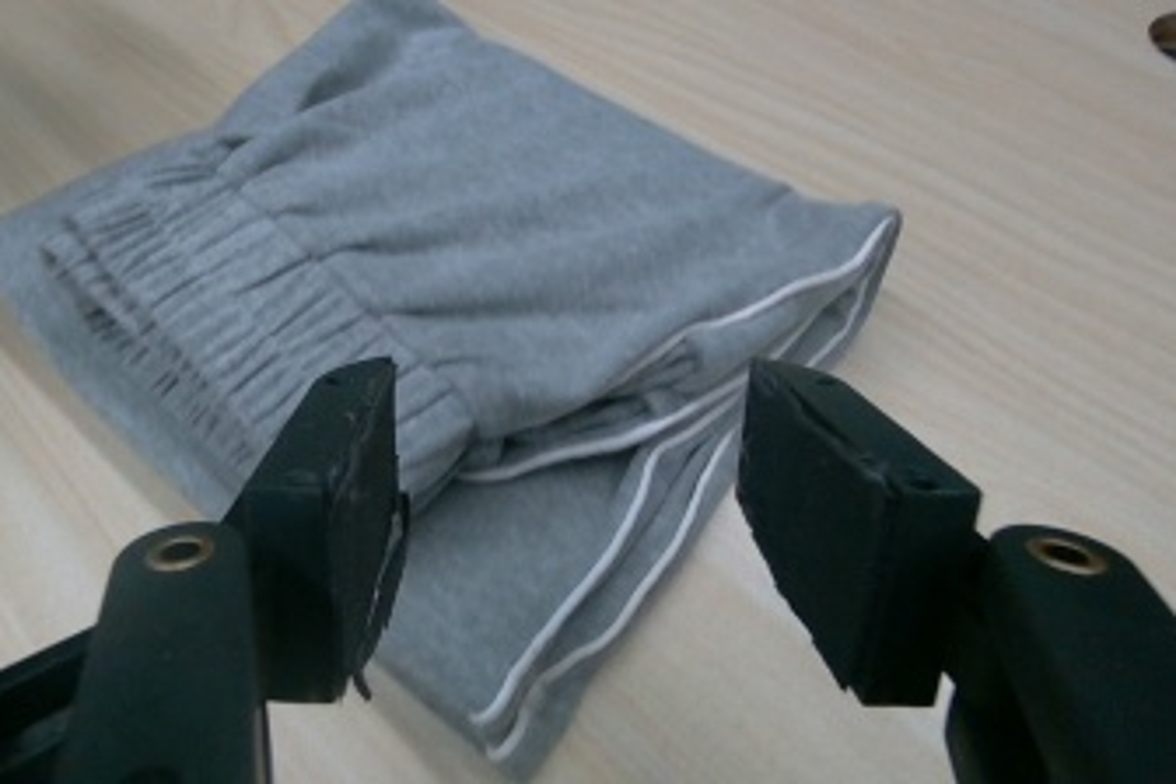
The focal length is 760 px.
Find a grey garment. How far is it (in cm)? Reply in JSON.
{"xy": [425, 211], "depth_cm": 22.2}
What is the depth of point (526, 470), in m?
0.206
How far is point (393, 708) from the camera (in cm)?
18.1
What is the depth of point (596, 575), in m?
0.187
